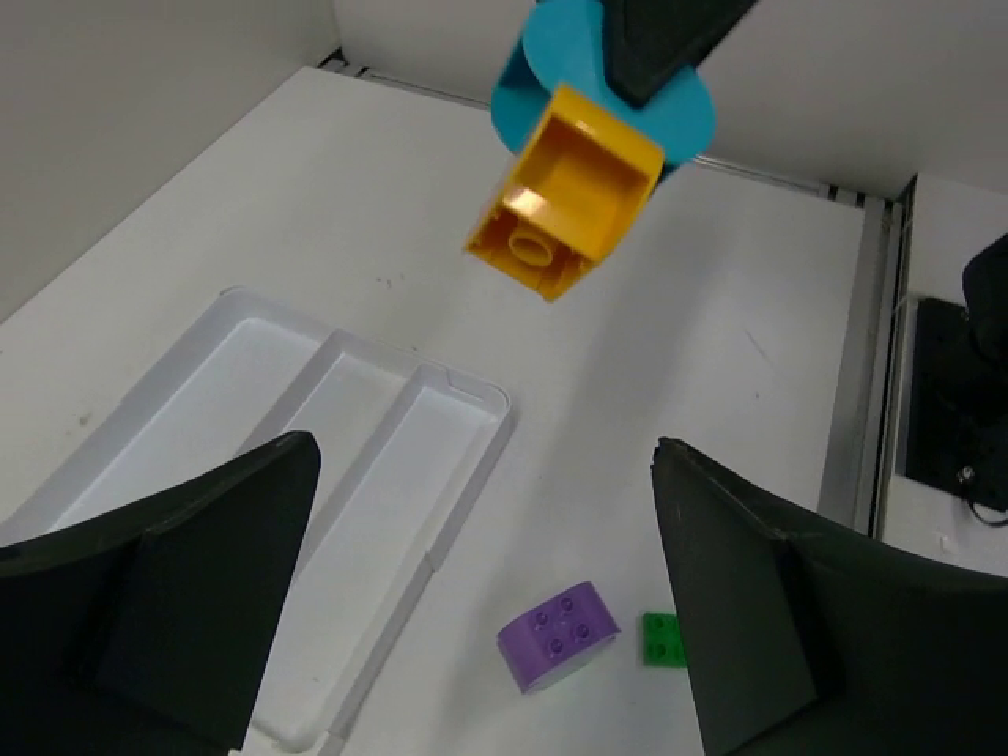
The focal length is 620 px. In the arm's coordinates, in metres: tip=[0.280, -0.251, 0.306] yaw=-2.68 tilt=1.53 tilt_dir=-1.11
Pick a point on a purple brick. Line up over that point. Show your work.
Purple brick: pixel (555, 638)
Spot straight below the gripper: (502, 694)
Offset right in the image ≈ 0.030 m
Offset up in the image ≈ 0.013 m
Image right, in the arm's axes = (cos(yaw), sin(yaw)) = (cos(-2.68), sin(-2.68)) = (-0.895, -0.445)
Image up, in the arm's axes = (-sin(yaw), cos(yaw)) = (0.445, -0.895)
Move = offset right × image right + offset up × image up = 0.030 × (-0.895, -0.445) + 0.013 × (0.445, -0.895) = (-0.021, -0.025) m
New position = tip + move = (0.280, -0.251) + (-0.021, -0.025) = (0.259, -0.276) m
Distance to move = √((-0.021)² + (-0.025)²) = 0.033 m
Lined up before moving (within 0.02 m)? 0.033 ≥ 0.02, so no
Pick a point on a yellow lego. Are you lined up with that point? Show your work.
Yellow lego: pixel (578, 185)
Spot straight below the gripper: (502, 694)
Offset right in the image ≈ 0.025 m
Offset up in the image ≈ 0.058 m
Image right, in the arm's axes = (cos(yaw), sin(yaw)) = (cos(-2.68), sin(-2.68)) = (-0.895, -0.445)
Image up, in the arm's axes = (-sin(yaw), cos(yaw)) = (0.445, -0.895)
Move = offset right × image right + offset up × image up = 0.025 × (-0.895, -0.445) + 0.058 × (0.445, -0.895) = (0.003, -0.063) m
New position = tip + move = (0.280, -0.251) + (0.003, -0.063) = (0.283, -0.314) m
Distance to move = √(0.003² + (-0.063)²) = 0.063 m
Lined up (within 0.02 m)? 0.063 ≥ 0.02, so no
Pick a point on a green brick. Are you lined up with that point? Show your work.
Green brick: pixel (659, 629)
Spot straight below the gripper: (502, 694)
Offset right in the image ≈ 0.100 m
Offset up in the image ≈ 0.036 m
Image right, in the arm's axes = (cos(yaw), sin(yaw)) = (cos(-2.68), sin(-2.68)) = (-0.895, -0.445)
Image up, in the arm's axes = (-sin(yaw), cos(yaw)) = (0.445, -0.895)
Move = offset right × image right + offset up × image up = 0.100 × (-0.895, -0.445) + 0.036 × (0.445, -0.895) = (-0.073, -0.077) m
New position = tip + move = (0.280, -0.251) + (-0.073, -0.077) = (0.207, -0.328) m
Distance to move = √((-0.073)² + (-0.077)²) = 0.106 m
Lined up (within 0.02 m)? 0.106 ≥ 0.02, so no
